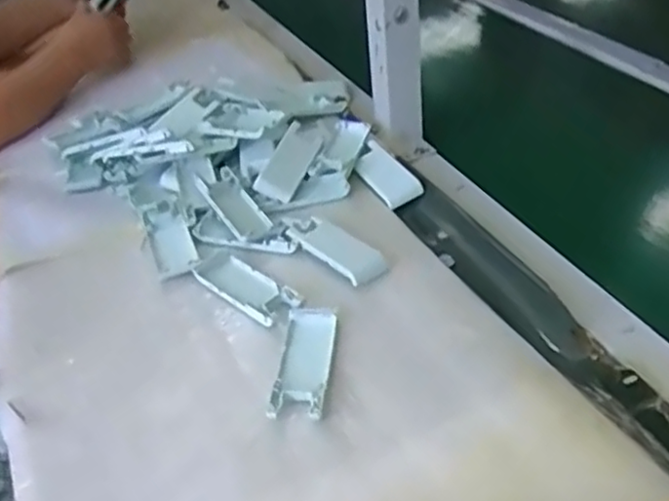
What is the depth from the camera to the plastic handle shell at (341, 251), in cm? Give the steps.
Edge pixels: (285, 217), (372, 280)
Actual size parallel to the image plane ≈ 9.3 cm
Size in pixels = √((372 - 285)² + (280 - 217)²) = 107 px
Focal length ≈ 690 px
Depth = focal length · actual size / size in pixels = 690 · 9.3 / 107 = 60.0 cm
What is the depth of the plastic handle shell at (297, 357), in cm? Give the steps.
Edge pixels: (297, 308), (275, 418)
Actual size parallel to the image plane ≈ 8.1 cm
Size in pixels = √((297 - 275)² + (418 - 308)²) = 112 px
Depth = focal length · actual size / size in pixels = 690 · 8.1 / 112 = 49.9 cm
